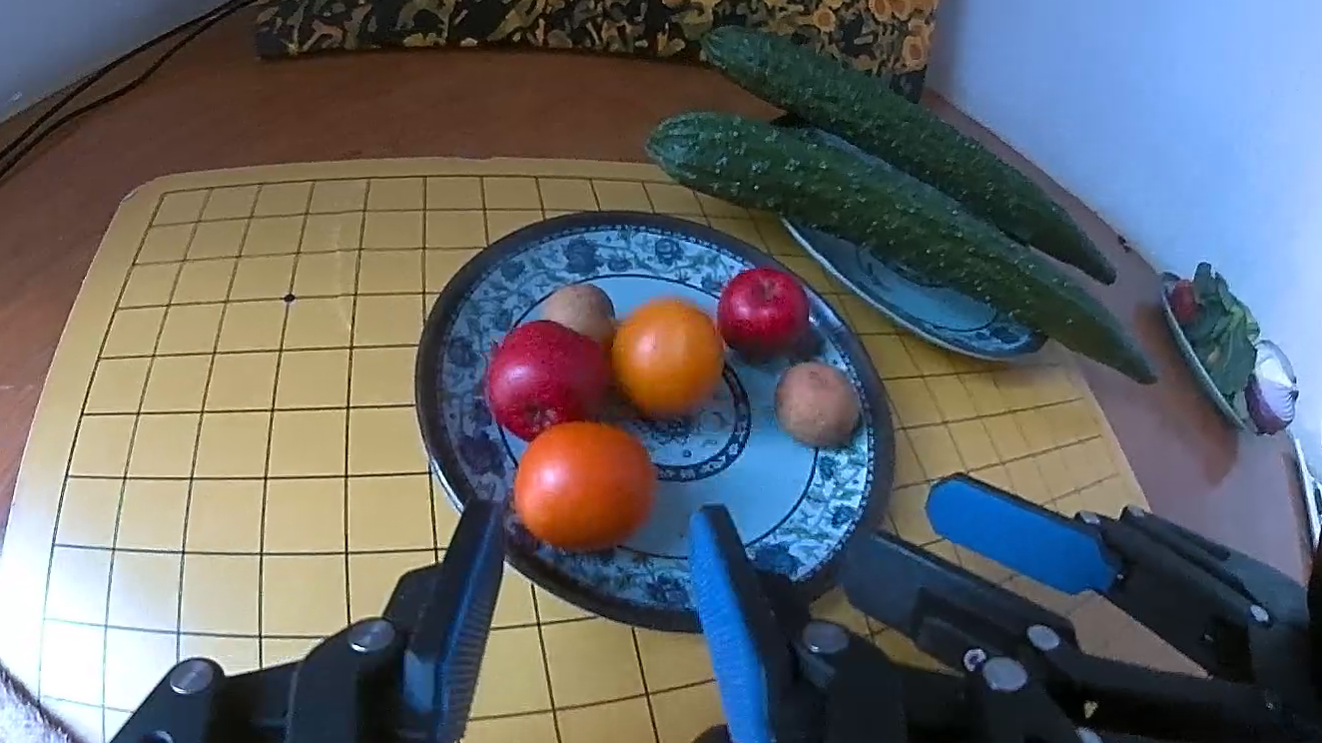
If this photo were printed across a two-page spread, which page would the blue-patterned fruit plate seen at (947, 318) be on, right or left? right
If only the left half of the picture were kept, would the part of the yellow grid board seen at (226, 489) be cropped out? no
